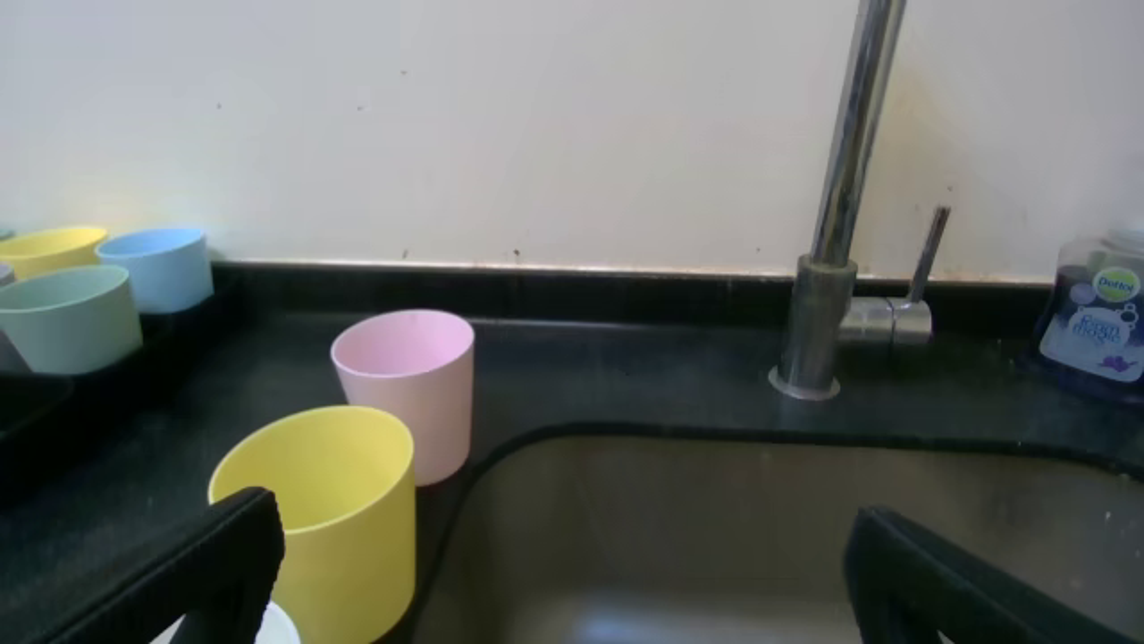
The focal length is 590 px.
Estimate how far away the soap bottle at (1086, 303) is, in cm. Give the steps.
True size ≈ 10.9 cm
Opposite edges: (1086, 238), (1086, 392)
Size in the image = 392 − 238 = 154 px
Distance = focal length × true size / size in the image = 590 × 10.9 / 154 = 41.8 cm
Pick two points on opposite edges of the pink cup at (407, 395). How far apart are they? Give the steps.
True size ≈ 6.5 cm
Opposite edges: (346, 394), (471, 398)
Size in the image = √((471 − 346)² + (398 − 394)²) = 125 px
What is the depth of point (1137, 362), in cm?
39.5
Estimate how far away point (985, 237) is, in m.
0.461
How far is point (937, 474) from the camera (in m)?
0.372
